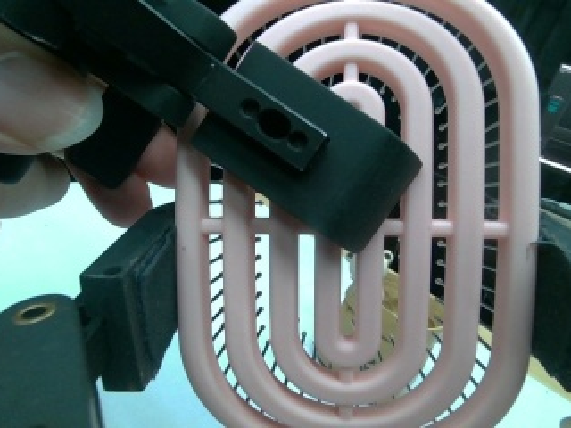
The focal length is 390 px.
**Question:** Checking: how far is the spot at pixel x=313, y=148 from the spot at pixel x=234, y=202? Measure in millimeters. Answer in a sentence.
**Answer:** The distance of the spot at pixel x=313, y=148 from the spot at pixel x=234, y=202 is about 20 millimeters.

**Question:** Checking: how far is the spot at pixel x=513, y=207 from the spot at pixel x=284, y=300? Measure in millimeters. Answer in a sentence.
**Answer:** The distance of the spot at pixel x=513, y=207 from the spot at pixel x=284, y=300 is about 48 millimeters.

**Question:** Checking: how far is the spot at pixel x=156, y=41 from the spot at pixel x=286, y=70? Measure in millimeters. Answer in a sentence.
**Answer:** The distance of the spot at pixel x=156, y=41 from the spot at pixel x=286, y=70 is about 25 millimeters.

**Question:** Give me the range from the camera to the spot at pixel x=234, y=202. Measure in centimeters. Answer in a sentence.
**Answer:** In camera coordinates, the spot at pixel x=234, y=202 has a depth of 7.6 centimeters.

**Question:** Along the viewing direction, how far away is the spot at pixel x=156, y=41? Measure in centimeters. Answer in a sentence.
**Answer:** The spot at pixel x=156, y=41 lies at roughly 6.2 centimeters from the camera.

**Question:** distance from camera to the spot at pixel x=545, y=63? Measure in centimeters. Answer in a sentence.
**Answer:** The spot at pixel x=545, y=63 is at a depth of 197.3 centimeters.

